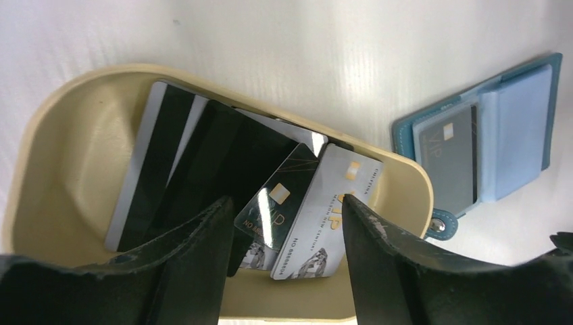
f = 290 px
Operator: For the tan oval tray at (x=74, y=135) to end up at the gold chip at (x=280, y=192), does it shift right or left?
A. left B. right
Robot: B. right
Operator: To place the pale card at (x=324, y=216) at the tan oval tray at (x=74, y=135), would a person move it down or up in the picture?
A. down B. up
Robot: B. up
Operator: Which direction, right or left, would a robot push the tan oval tray at (x=74, y=135) to get it to the pale card at (x=324, y=216)?
A. right B. left
Robot: A. right
Operator: The tan oval tray at (x=74, y=135) doesn't move. Which direction in the frame, up or down, does the gold chip at (x=280, y=192) have to travel to reach it?
A. up B. down
Robot: A. up
